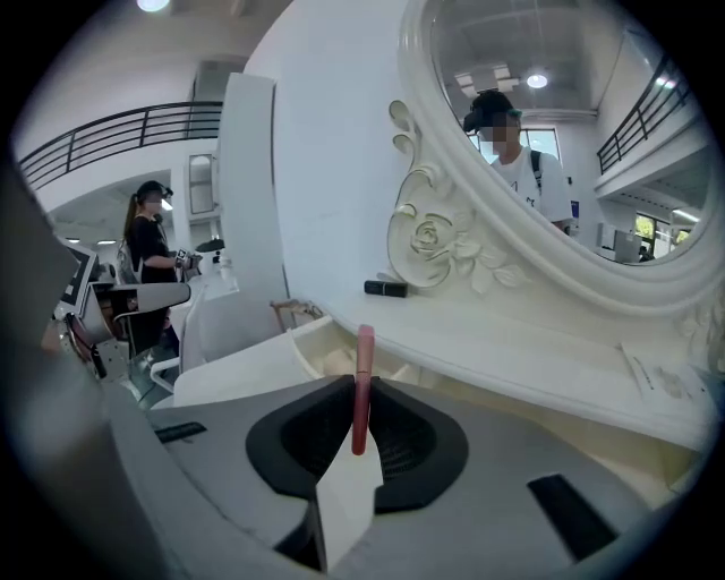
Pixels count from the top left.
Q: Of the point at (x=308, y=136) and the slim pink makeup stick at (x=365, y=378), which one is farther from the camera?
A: The point at (x=308, y=136)
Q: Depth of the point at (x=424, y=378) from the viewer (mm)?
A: Around 183 mm
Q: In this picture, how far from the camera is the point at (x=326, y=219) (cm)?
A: Around 47.6 cm
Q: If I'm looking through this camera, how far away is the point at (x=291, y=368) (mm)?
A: Around 250 mm
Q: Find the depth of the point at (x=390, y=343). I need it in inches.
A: Around 6.6 in
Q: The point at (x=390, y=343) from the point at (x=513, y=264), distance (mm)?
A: Around 174 mm
